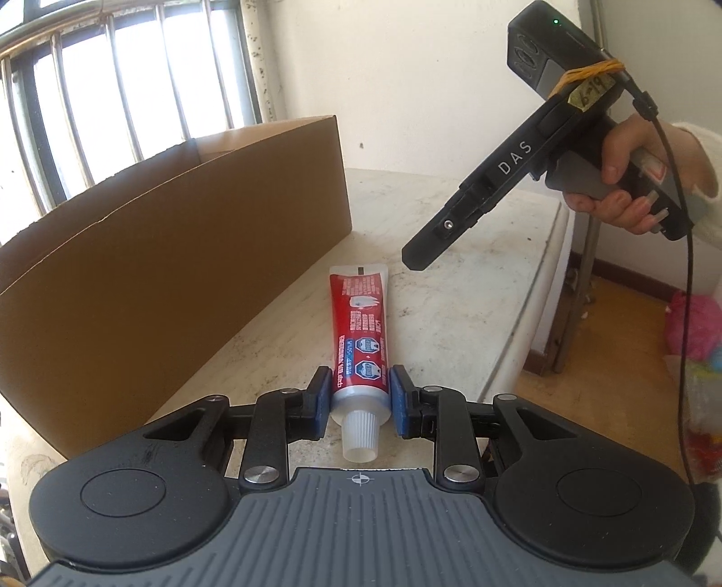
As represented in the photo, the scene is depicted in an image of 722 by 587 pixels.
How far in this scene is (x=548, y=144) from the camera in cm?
14.2

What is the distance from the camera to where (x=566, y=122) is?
0.141 meters

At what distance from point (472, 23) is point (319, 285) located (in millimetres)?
624

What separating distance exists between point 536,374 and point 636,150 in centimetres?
86.5

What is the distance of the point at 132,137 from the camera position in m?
0.515

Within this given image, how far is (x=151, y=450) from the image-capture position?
0.200ft

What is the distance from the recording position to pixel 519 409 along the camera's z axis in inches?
3.44

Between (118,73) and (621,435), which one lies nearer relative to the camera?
(118,73)

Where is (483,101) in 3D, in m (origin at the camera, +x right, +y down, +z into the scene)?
(0.226, -0.396, 0.574)

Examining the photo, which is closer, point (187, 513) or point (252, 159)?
point (187, 513)

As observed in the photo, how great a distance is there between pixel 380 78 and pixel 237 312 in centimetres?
70.1

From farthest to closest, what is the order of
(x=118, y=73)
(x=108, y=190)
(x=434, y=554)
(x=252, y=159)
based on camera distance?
1. (x=118, y=73)
2. (x=108, y=190)
3. (x=252, y=159)
4. (x=434, y=554)

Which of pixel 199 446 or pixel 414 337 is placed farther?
pixel 414 337

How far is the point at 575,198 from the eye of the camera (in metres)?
0.187

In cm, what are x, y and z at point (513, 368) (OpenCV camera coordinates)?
(7.3, 3.4, 16.0)

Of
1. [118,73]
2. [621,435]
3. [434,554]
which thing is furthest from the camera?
[621,435]

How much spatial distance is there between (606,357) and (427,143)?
0.829 meters

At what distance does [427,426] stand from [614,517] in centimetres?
6.7

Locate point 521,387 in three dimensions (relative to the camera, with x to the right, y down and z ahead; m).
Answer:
(0.428, 0.243, 0.879)

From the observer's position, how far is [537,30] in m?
0.139

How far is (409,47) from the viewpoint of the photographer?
578 mm

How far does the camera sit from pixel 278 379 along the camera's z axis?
0.165 m

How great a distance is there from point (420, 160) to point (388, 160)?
90mm
